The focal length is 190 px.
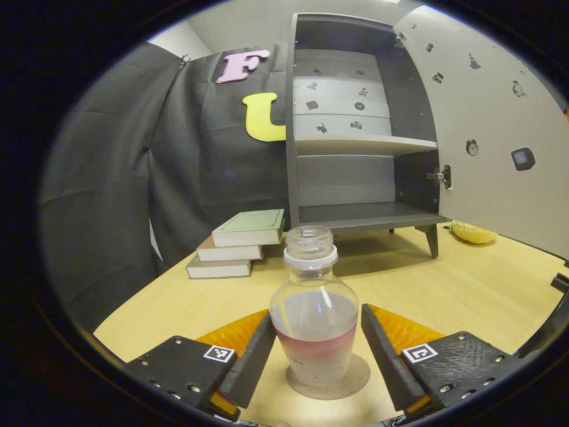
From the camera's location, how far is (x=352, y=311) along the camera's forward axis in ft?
0.348

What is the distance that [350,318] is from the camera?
103 millimetres

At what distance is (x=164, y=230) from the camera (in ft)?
2.737

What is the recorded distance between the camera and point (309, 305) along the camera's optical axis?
106mm

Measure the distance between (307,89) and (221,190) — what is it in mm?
604

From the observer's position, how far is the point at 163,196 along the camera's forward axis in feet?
2.671

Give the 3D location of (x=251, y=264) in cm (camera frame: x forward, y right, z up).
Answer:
(53.3, -10.1, -16.6)

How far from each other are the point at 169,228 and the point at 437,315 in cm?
106.0

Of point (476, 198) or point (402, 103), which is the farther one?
point (402, 103)

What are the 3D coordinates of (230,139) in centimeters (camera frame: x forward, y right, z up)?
(79.4, -26.1, 38.1)

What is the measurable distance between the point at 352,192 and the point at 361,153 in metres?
0.155

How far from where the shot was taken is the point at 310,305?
106 mm

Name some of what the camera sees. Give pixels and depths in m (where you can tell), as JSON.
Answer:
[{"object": "clear bottle", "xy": [315, 319]}, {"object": "grey cabinet", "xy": [357, 142], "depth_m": 0.372}, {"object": "round brown coaster", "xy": [355, 375]}]

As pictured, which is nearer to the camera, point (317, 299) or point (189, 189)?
point (317, 299)

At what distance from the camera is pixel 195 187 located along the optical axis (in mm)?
830

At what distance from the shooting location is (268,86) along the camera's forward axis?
766 millimetres

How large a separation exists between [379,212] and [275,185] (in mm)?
472
